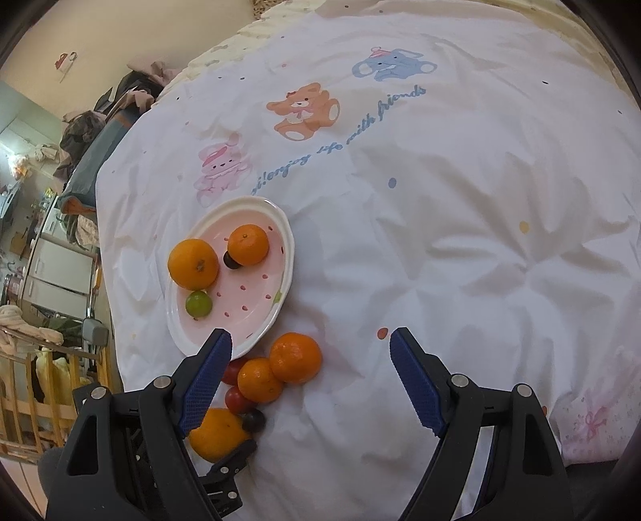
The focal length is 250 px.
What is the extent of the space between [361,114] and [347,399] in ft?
1.002

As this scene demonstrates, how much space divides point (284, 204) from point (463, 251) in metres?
0.190

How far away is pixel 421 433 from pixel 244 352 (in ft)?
0.528

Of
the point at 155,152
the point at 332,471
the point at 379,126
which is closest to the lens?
the point at 332,471

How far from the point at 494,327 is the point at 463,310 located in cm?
2.9

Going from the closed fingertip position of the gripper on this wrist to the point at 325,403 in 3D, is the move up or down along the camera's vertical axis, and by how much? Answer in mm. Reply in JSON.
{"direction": "down", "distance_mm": 74}

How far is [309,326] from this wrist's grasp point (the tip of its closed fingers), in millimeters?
87

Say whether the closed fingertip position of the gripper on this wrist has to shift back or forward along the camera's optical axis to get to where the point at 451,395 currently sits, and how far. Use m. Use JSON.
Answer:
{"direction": "back", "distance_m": 0.063}

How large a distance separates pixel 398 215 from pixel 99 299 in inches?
98.56

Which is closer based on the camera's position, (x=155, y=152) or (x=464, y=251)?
(x=464, y=251)

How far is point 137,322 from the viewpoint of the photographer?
1.051 ft

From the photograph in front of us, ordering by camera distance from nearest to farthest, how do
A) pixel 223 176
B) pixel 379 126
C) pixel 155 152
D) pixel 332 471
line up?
pixel 332 471
pixel 379 126
pixel 223 176
pixel 155 152

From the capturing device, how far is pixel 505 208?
0.154 metres

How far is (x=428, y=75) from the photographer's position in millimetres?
224

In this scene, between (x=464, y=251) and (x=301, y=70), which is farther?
(x=301, y=70)

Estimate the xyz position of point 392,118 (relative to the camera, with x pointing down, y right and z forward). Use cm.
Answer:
(-16.5, 9.2, 22.8)

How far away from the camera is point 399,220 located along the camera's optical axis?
206mm

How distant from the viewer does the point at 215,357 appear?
3.74 inches

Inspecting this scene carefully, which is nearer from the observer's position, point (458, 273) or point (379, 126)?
point (458, 273)

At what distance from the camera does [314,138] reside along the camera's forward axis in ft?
0.944

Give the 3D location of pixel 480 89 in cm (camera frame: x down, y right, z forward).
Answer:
(-21.5, 20.5, 18.5)

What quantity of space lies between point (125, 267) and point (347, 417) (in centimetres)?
45.5

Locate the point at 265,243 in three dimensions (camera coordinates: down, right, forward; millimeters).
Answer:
(-25, -48, 260)

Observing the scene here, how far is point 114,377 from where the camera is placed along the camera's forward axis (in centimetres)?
105.8

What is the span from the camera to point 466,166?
0.172 metres

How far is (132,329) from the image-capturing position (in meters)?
0.319

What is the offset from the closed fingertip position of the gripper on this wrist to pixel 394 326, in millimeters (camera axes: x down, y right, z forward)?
(11, 64, 53)
